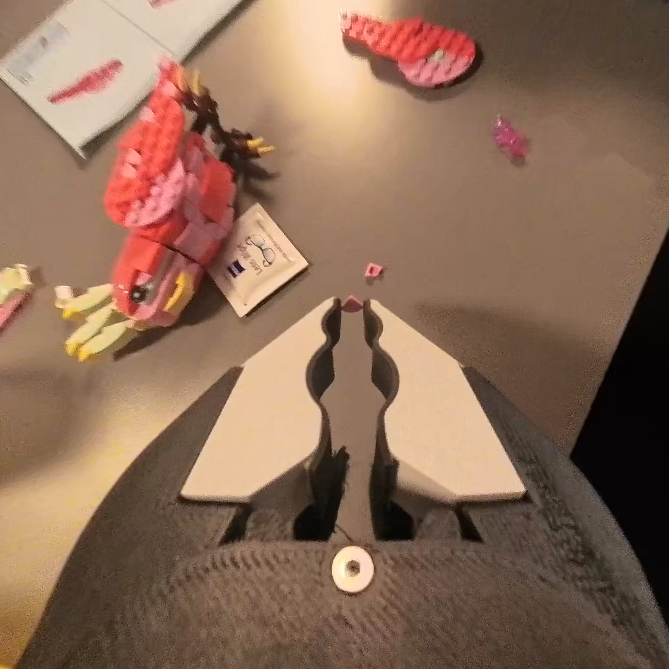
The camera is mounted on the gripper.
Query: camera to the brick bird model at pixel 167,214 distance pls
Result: 17.8cm
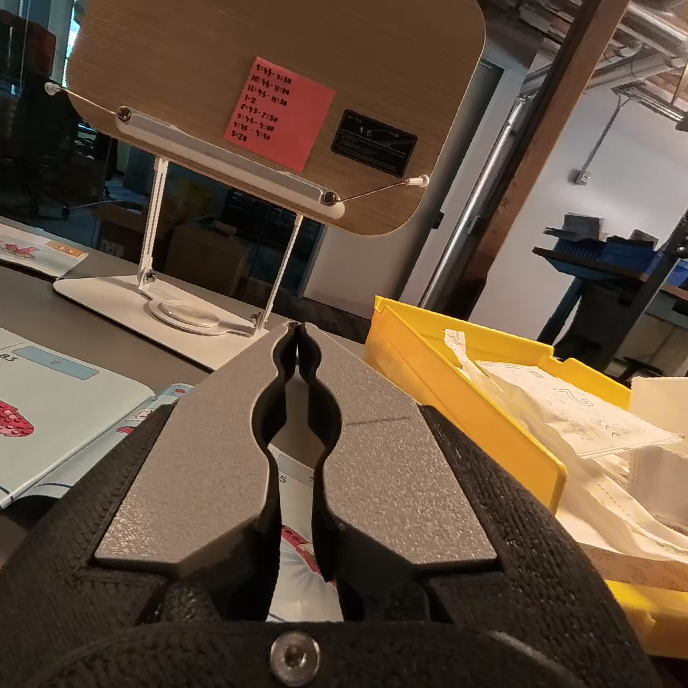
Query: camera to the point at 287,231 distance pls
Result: 445.3cm
